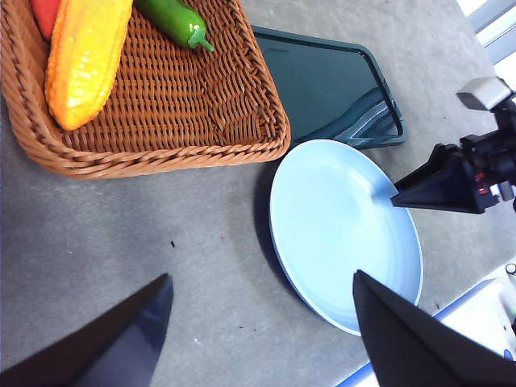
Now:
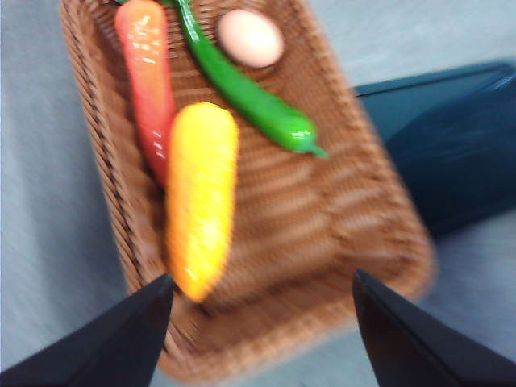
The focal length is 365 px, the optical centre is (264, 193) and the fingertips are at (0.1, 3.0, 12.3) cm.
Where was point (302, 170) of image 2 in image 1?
[191, 68]
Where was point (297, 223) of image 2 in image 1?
[179, 110]
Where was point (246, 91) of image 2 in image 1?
out of view
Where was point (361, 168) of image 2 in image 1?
[242, 65]
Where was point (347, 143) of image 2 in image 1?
[233, 44]
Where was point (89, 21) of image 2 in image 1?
out of view
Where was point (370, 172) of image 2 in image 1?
[249, 68]
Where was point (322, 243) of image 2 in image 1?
[201, 130]
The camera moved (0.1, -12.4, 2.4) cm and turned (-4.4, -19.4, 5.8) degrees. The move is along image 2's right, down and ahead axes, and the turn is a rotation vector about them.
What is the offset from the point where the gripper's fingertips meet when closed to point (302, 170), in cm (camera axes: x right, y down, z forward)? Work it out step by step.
In image 1: (191, 68)
Lens distortion: small
Corrected for the turn = (191, 68) rotated by (4.4, 19.4, -5.8) degrees = (301, 40)
Disparity in y = 40 - 170 = -130 px
Pixels from centre = 40 - 193 = -153 px
Depth = (focal length × move down - pixels from centre × move ahead) / disparity = (365 × (-12.4) - (-153) × 2.4) / (-130) = (-4526 - (-367.2)) / (-130) = -4158.8 / (-130) = 32.0 cm
Right of the camera = (x - centre x) × depth / focal length = (302 - 264) × 32.0 / 365 = 3.3 cm
Down from the camera = (y - centre y) × depth / focal length = (170 - 193) × 32.0 / 365 = -2.0 cm
Offset = (right, down, depth) - fingertips = (3.3, -2.0, 32.0) - (0.1, 3.0, 12.3) = (3.2, -5.0, 19.7) cm
If I closed now, would that point be between the fingertips? no
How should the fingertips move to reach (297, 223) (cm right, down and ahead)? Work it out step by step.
In image 1: (179, 110)
Lens distortion: small
Corrected for the turn = (179, 110) rotated by (4.4, 19.4, -5.8) degrees = (294, 85)
Disparity in y = 85 - 223 = -138 px
Pixels from centre = 85 - 193 = -108 px
Depth = (focal length × move down - pixels from centre × move ahead) / disparity = (365 × (-12.4) - (-108) × 2.4) / (-138) = (-4526 - (-259.2)) / (-138) = -4266.8 / (-138) = 30.9 cm
Right of the camera = (x - centre x) × depth / focal length = (297 - 264) × 30.9 / 365 = 2.8 cm
Down from the camera = (y - centre y) × depth / focal length = (223 - 193) × 30.9 / 365 = 2.5 cm
Offset = (right, down, depth) - fingertips = (2.8, 2.5, 30.9) - (0.1, 3.0, 12.3) = (2.7, -0.5, 18.6) cm
If I closed now, would that point be between the fingertips? no
